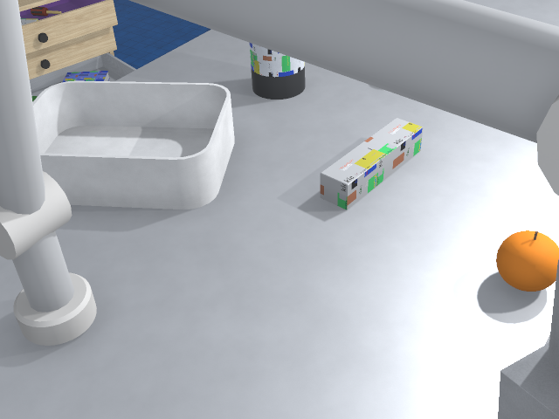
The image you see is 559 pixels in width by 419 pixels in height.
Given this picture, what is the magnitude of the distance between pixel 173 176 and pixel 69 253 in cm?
15.3

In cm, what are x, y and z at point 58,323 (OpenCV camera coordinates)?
(-21.6, 11.2, 63.2)

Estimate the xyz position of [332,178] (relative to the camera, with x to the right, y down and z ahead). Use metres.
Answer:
(0.065, -0.038, 0.796)

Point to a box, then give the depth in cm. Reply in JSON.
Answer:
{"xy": [370, 163], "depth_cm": 81.7}

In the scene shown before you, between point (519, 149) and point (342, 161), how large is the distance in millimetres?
264

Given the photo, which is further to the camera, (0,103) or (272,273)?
(272,273)

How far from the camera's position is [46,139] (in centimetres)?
94.1

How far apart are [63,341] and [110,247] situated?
0.494ft

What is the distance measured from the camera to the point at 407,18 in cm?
26.4

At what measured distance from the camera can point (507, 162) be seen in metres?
0.876

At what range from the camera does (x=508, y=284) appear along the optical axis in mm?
679

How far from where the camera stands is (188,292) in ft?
2.306

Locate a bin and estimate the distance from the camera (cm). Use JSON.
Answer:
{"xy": [135, 133], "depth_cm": 97.1}

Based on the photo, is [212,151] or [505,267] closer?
[505,267]

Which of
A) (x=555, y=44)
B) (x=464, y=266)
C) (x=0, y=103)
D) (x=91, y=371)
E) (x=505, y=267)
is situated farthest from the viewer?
(x=464, y=266)

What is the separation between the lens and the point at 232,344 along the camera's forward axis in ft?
2.111

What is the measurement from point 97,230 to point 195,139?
227 mm

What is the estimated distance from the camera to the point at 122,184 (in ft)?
2.649

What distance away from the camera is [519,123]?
0.839ft
